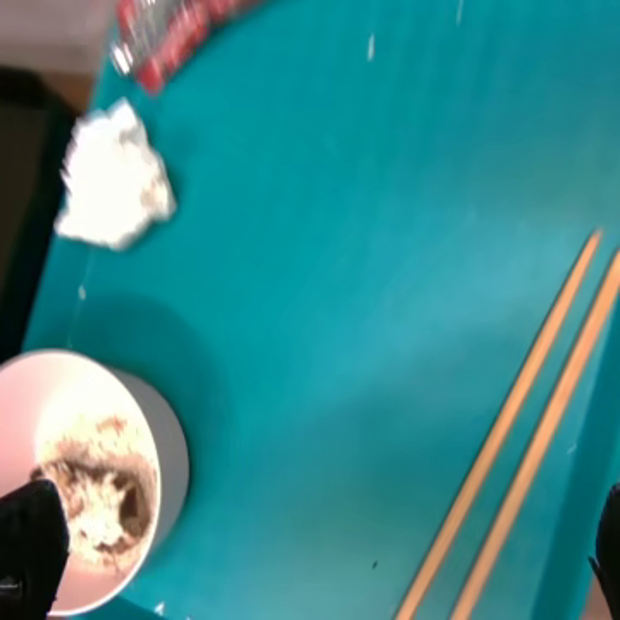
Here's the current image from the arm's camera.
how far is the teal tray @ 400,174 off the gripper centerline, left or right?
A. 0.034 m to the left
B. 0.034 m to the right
B
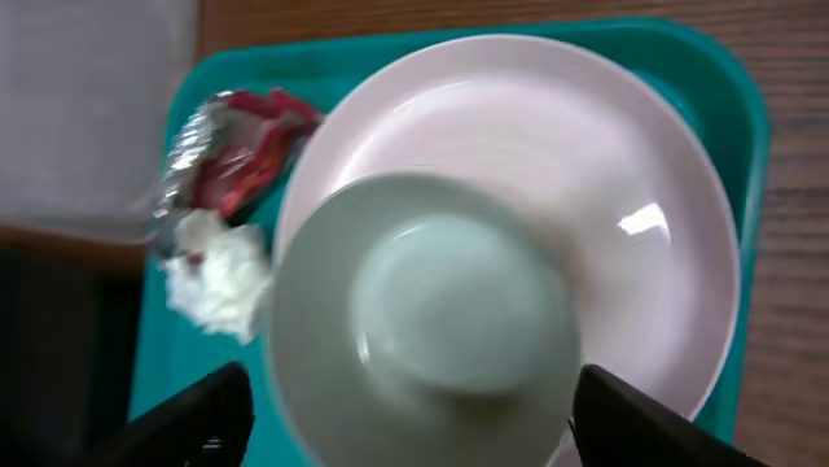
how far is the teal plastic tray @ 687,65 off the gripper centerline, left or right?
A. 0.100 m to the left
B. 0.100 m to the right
B
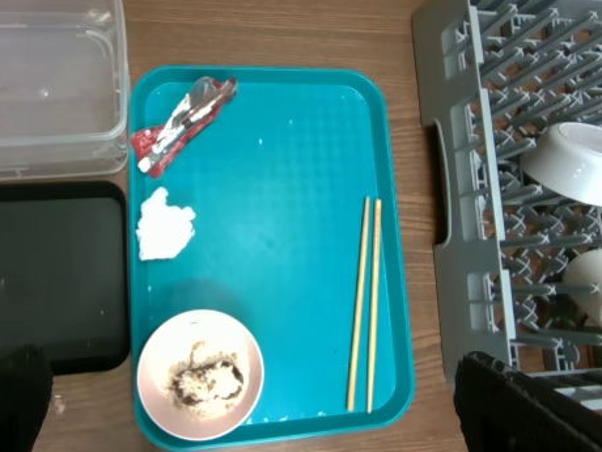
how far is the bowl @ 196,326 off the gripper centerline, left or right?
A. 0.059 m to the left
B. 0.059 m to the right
A
